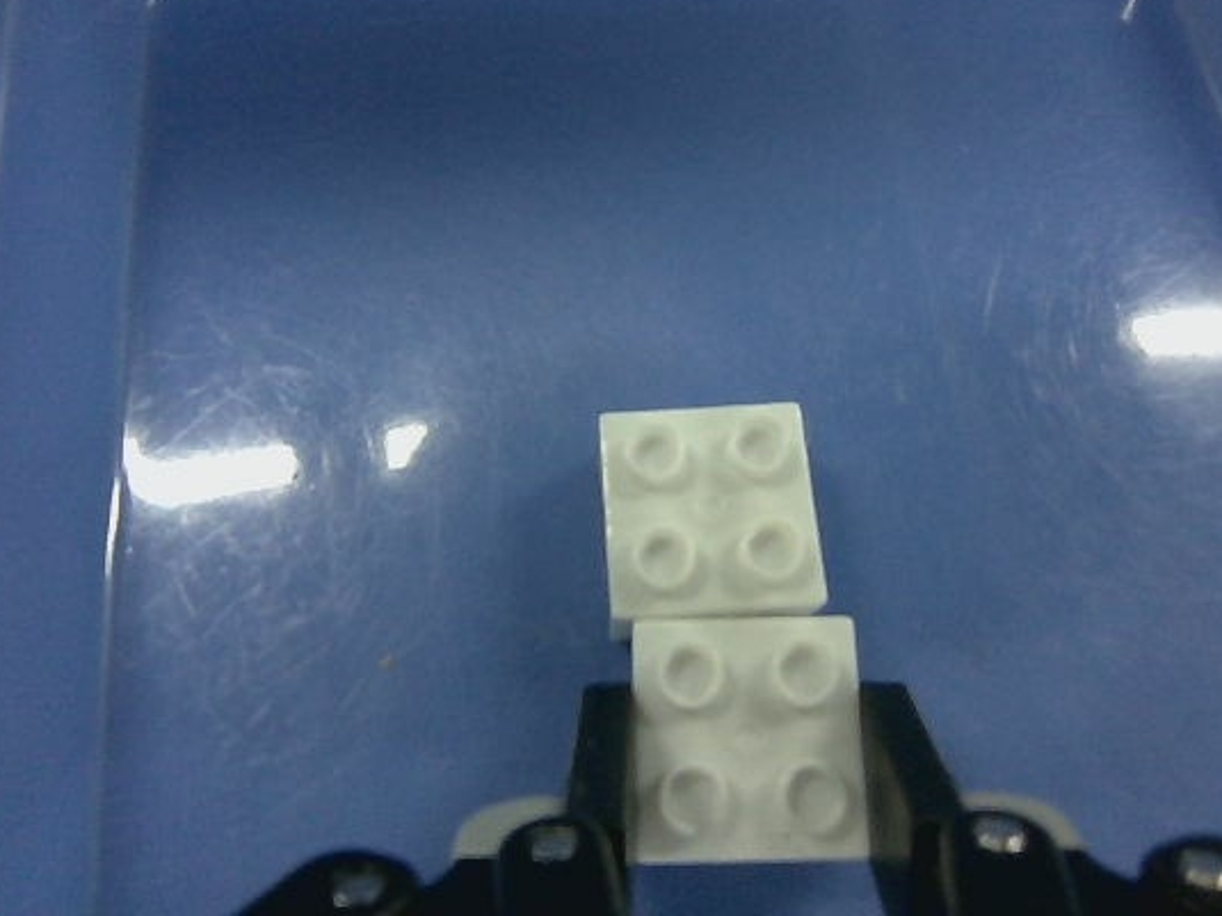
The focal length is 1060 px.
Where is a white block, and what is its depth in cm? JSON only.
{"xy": [750, 777], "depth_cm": 14.5}
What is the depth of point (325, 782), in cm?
16.2
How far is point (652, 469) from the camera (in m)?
0.163
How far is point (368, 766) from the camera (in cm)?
16.3
